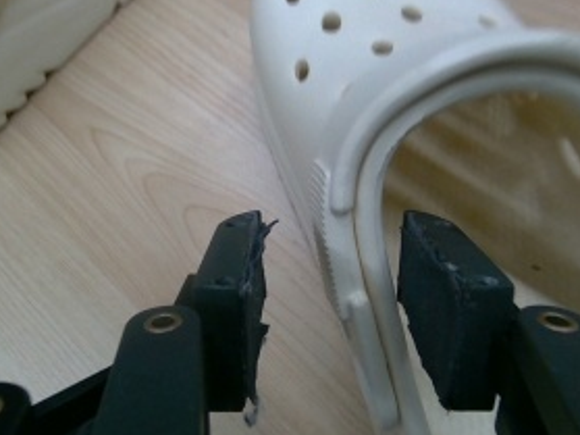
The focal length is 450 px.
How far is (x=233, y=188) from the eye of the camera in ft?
0.688

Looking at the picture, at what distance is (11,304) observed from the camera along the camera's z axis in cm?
21.0

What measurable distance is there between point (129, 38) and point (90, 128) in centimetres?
6.0

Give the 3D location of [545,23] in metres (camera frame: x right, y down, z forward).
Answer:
(0.120, -0.091, 0.210)

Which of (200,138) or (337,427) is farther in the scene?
(200,138)

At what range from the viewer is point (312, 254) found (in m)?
0.190

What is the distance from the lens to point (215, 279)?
7.8cm

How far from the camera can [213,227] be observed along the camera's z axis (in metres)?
0.204

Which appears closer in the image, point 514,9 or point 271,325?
point 271,325

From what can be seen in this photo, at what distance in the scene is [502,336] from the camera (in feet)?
0.233

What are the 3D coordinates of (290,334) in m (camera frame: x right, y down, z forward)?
(0.000, 0.046, 0.180)

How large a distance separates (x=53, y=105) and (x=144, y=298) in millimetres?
131

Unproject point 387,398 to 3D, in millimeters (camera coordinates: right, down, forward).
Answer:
(19, 36, 88)

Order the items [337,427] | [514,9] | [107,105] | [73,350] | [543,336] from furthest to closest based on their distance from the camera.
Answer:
[107,105], [514,9], [73,350], [337,427], [543,336]

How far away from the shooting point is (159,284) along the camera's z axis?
0.199 metres

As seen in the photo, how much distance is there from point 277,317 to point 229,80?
0.125 meters

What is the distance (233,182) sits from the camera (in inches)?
8.31

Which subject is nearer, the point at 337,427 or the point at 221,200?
the point at 337,427

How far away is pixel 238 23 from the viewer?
0.813 feet

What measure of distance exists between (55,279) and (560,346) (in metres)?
0.209

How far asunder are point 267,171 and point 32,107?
14.8 cm

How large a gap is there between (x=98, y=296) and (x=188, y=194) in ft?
0.199

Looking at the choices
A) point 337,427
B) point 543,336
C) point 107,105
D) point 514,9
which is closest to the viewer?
point 543,336
